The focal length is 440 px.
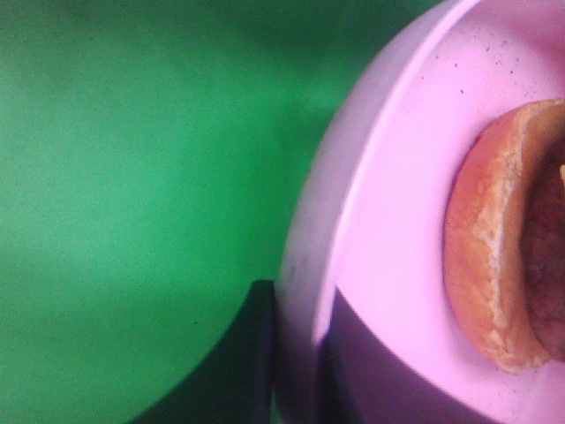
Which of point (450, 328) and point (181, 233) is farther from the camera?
point (181, 233)

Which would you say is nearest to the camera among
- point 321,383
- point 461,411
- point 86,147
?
point 461,411

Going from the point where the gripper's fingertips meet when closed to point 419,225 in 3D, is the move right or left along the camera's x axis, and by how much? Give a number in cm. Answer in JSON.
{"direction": "right", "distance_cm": 4.5}

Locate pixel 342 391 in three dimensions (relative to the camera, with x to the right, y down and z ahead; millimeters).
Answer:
(10, 33, 74)

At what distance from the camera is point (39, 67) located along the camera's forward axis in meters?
0.184

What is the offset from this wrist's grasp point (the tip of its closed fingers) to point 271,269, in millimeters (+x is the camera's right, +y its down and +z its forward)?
(-7, 13, 143)

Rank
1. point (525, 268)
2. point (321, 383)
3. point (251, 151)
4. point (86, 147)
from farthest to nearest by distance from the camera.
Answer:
1. point (251, 151)
2. point (86, 147)
3. point (525, 268)
4. point (321, 383)

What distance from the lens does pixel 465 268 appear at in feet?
0.466

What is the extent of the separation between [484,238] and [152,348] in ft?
0.558

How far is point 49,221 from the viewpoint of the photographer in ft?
0.633

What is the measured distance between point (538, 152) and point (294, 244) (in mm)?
97

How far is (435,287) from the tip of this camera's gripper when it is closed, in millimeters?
61

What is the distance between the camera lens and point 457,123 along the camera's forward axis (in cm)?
14.8

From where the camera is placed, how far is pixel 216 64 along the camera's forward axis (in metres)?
0.230

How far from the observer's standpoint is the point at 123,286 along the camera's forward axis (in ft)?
0.702

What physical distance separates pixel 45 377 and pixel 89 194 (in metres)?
0.084

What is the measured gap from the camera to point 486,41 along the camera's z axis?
0.462 feet

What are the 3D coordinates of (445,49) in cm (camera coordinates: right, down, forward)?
(4.9, -4.4, 13.3)

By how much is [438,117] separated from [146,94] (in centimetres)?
13.5

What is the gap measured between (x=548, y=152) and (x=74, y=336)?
20.7cm

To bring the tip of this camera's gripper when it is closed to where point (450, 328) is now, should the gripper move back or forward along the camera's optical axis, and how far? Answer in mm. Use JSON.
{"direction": "forward", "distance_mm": 35}

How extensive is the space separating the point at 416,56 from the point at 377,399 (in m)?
0.066

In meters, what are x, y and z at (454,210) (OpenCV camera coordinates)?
(0.058, 0.005, 0.149)

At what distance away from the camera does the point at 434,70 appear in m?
0.134

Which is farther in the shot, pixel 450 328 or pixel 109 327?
pixel 109 327

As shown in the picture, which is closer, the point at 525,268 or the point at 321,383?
the point at 321,383

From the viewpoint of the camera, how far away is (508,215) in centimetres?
13.7
